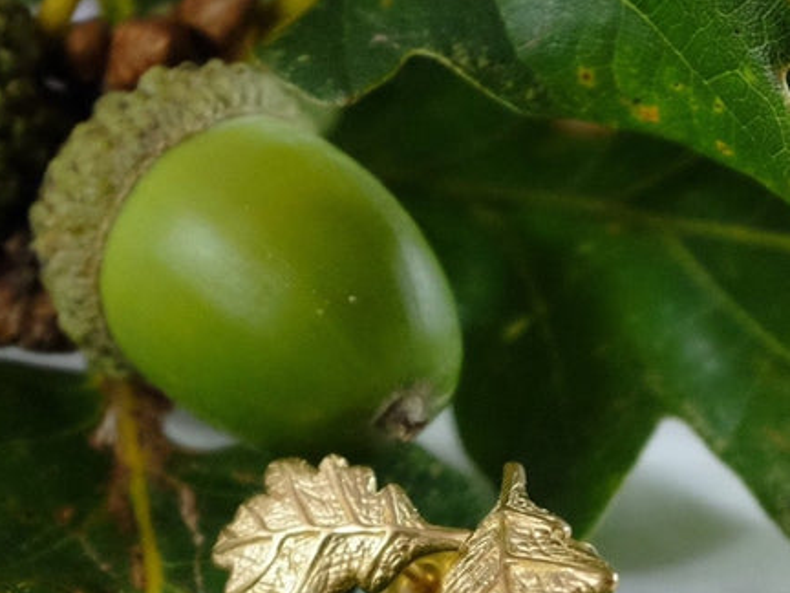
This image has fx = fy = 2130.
Length of the straight line joining the dried brown bud located at (10,302) and the spot at (55,487)? Tell me briefly.
Answer: approx 0.013m
Looking at this photo, is the dried brown bud located at (10,302) or the textured metal leaf located at (320,540) farther from where the picture was taken? Tell me briefly.
Answer: The dried brown bud is farther.
0.2m — is the small acorn located at (244,264) closer than that to the camera?
Answer: Yes.
how far away is the spot at (269,156) from the camera in this shot
Tell me briefly.
Answer: Roughly 0.099m.
